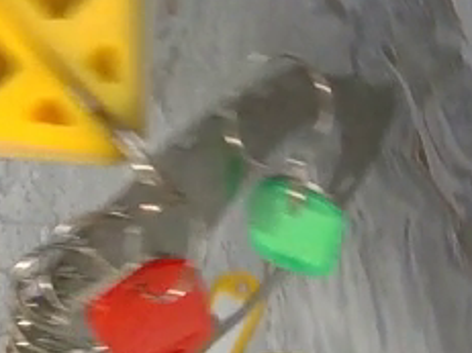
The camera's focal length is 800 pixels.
Question: Suppose the red key at pixel 154,319 and the green key at pixel 295,223 trade spots. Would the red key at pixel 154,319 then be the one farther left in the image? Answer in JSON.
Answer: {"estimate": "no"}

Question: If a cover slid in from the right edge of the image, would the green key at pixel 295,223 be hidden after or before the red key at pixel 154,319? Answer in JSON.
Answer: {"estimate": "before"}

Question: A scanner reads this picture one horizontal line at a time, beginning with the top line. Which of the red key at pixel 154,319 or the green key at pixel 295,223 does it reach first? Answer in JSON.
Answer: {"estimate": "the green key"}

